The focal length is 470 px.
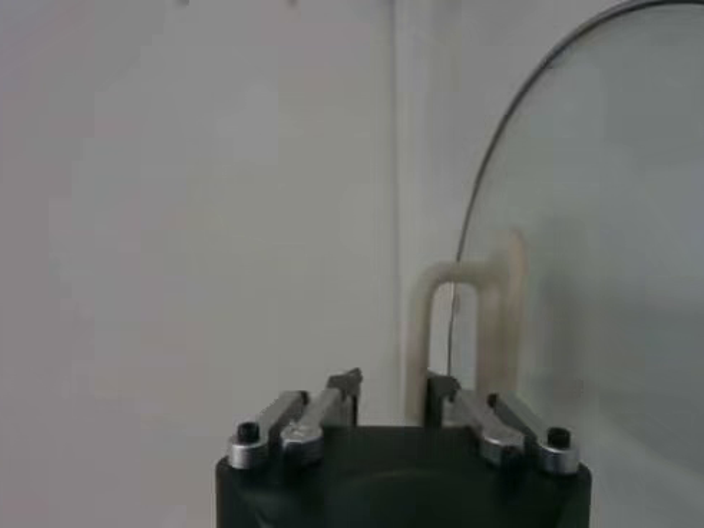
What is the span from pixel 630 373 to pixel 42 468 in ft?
1.97

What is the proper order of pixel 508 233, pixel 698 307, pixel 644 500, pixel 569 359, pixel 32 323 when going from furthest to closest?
pixel 32 323
pixel 508 233
pixel 569 359
pixel 644 500
pixel 698 307

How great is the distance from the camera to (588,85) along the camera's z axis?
21.2cm

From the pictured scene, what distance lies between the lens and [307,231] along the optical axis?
0.56 metres

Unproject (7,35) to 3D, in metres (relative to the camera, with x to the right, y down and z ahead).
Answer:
(-0.368, -0.244, 0.517)

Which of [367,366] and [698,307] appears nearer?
[698,307]

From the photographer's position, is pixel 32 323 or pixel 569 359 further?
pixel 32 323

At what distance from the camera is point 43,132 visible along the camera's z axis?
0.52 metres

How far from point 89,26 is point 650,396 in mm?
617

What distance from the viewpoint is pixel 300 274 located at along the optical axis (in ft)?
1.82

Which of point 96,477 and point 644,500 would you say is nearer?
point 644,500

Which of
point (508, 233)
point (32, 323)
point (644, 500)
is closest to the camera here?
point (644, 500)

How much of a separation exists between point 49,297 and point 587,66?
0.56 metres

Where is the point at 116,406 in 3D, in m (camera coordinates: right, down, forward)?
(-0.264, 0.160, 0.538)

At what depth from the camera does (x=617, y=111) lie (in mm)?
196

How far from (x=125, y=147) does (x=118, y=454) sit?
0.34 meters

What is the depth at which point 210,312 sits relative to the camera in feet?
1.79

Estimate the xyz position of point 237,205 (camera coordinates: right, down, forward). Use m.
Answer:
(-0.131, -0.066, 0.546)

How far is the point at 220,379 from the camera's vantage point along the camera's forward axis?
0.55m

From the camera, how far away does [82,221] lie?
0.53 metres

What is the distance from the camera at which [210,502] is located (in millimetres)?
551

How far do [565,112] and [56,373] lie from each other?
1.848ft

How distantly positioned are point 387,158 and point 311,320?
21.2 centimetres
